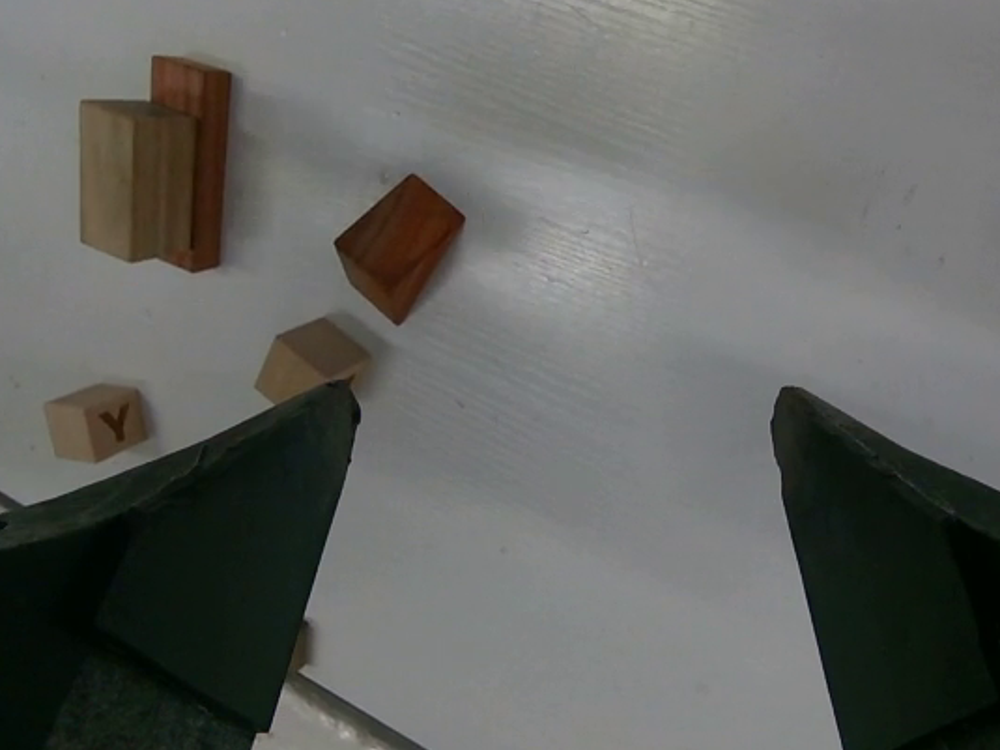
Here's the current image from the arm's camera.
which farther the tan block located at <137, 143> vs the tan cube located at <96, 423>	the tan cube
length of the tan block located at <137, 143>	6.2 cm
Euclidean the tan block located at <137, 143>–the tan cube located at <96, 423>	16.1 cm
